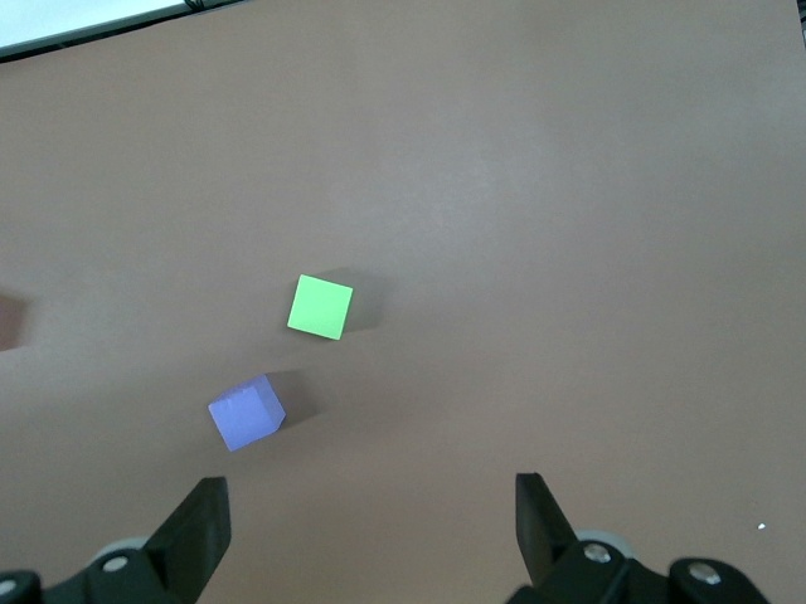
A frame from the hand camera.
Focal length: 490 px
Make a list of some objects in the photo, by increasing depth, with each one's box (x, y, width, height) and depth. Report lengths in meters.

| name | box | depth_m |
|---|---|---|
| green cube | [287, 276, 66, 64] | 0.545 |
| blue cube | [209, 375, 77, 77] | 0.545 |

